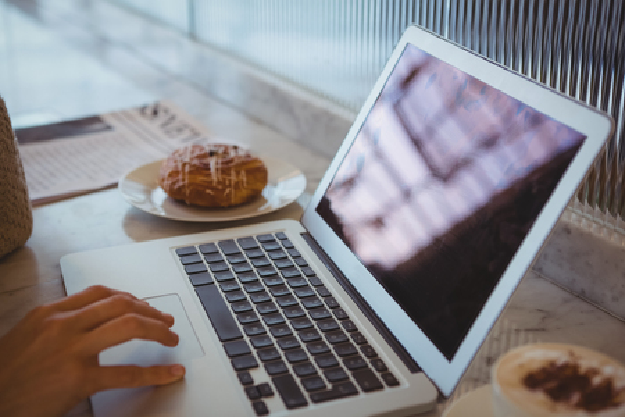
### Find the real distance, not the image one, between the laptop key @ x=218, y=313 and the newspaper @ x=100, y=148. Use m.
approx. 0.46m

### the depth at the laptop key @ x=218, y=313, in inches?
approx. 31in

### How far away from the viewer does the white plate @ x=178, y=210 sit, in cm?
approx. 97cm

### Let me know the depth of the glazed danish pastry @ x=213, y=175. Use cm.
approx. 97cm

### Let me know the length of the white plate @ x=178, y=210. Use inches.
approx. 7in

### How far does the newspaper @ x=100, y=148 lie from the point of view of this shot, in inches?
approx. 46in

